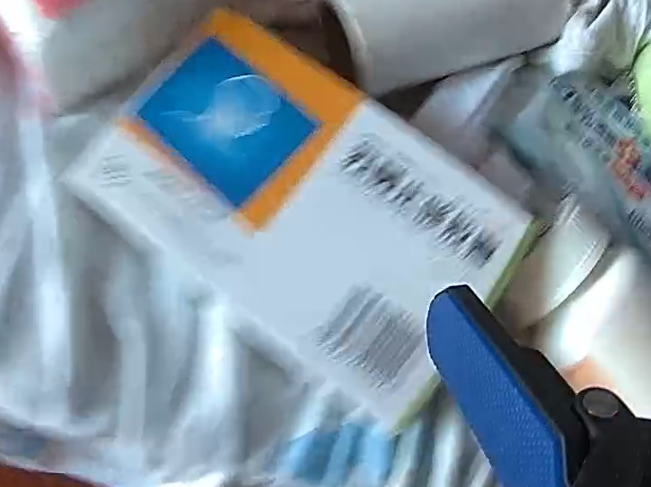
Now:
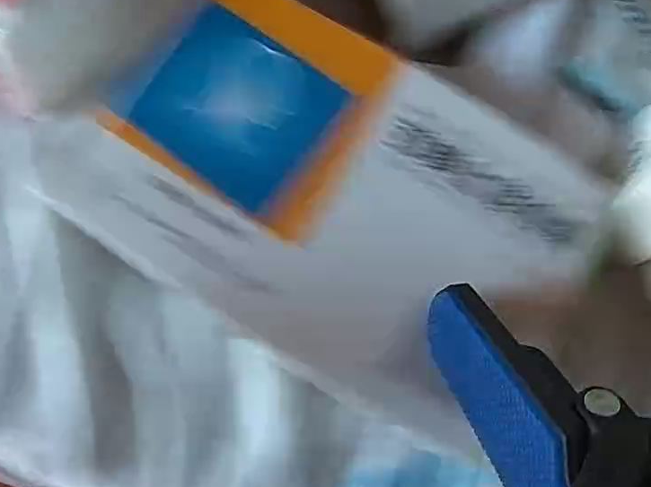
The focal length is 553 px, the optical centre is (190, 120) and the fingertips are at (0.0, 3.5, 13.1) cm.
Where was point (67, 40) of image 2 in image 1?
[95, 54]
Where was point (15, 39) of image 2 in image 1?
[51, 46]
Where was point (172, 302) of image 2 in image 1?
[157, 271]
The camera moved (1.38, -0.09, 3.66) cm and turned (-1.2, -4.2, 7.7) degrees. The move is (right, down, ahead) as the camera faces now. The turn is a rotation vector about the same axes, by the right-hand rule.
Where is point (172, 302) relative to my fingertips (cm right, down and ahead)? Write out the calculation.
Match in image 1: (157, 271)
Lens distortion: small
Corrected for the turn = (157, 271) rotated by (1.2, 4.2, -7.7) degrees = (217, 259)
Disparity in x = 217 − 172 = 45 px
Pixels from centre = 217 − 190 = 27 px
Depth = (focal length × move right − pixels from centre × move ahead) ÷ disparity = (553 × 1.38 − 27 × 3.66) ÷ 45 = (763.14 − 98.82) ÷ 45 = 664.32 ÷ 45 = 14.8 cm
Right of the camera ≈ -0.5 cm
Down from the camera ≈ 5.1 cm
From the fingertips = (right, down, depth) − fingertips = (-0.5, 5.1, 14.8) − (0.0, 3.5, 13.1) = (-0.5, 1.6, 1.7) cm
Is that point where the fingertips would close? no
